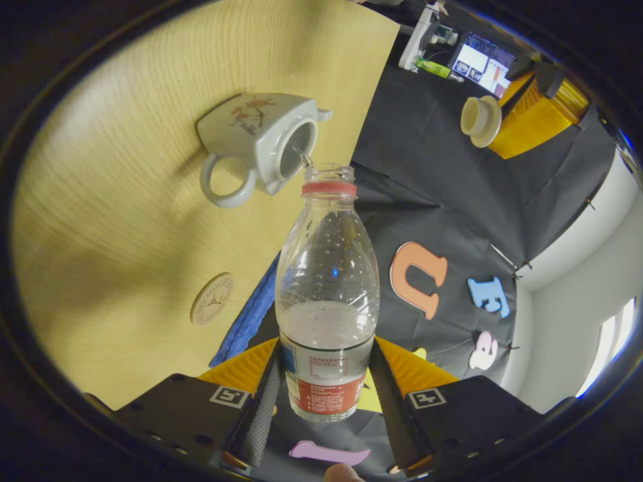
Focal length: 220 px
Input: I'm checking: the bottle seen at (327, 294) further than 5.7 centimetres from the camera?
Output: yes
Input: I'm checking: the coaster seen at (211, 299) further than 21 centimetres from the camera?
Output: yes
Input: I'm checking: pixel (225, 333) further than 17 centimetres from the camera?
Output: yes
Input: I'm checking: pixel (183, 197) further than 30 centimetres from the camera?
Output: no
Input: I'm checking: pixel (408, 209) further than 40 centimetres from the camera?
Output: yes
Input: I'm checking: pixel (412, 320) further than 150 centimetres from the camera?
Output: no
